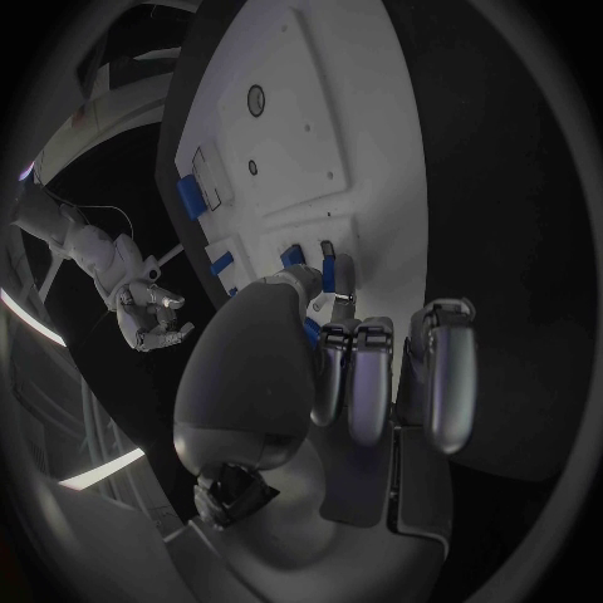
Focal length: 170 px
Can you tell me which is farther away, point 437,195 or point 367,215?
Point 367,215 is more distant.
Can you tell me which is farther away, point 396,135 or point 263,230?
Point 263,230 is more distant.
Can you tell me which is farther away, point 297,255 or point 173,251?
Point 173,251 is more distant.
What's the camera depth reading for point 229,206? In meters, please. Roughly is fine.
I'd say 0.21 m.
